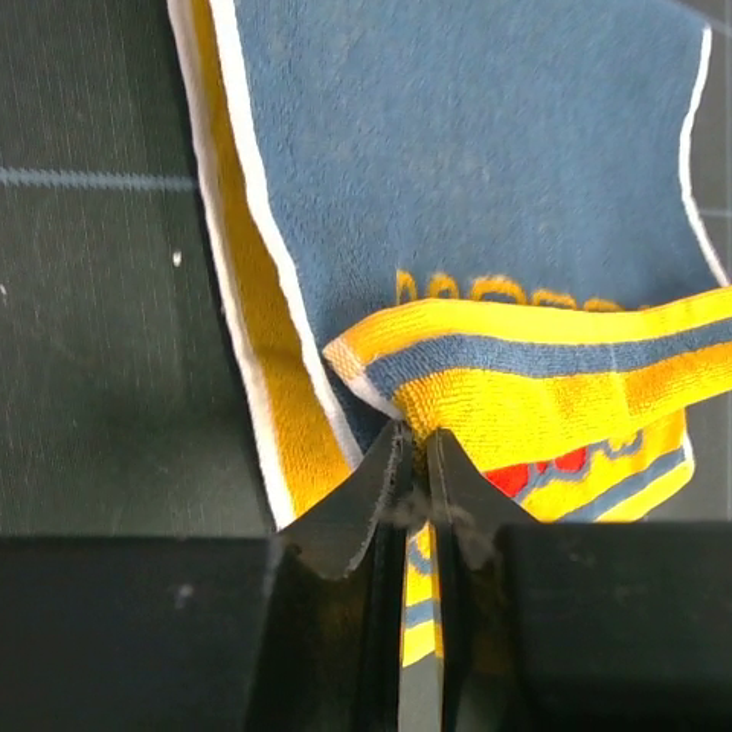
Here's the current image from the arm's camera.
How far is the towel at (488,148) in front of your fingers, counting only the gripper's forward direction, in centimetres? 12.7 cm
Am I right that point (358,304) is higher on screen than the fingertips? yes
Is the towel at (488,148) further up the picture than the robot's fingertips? yes
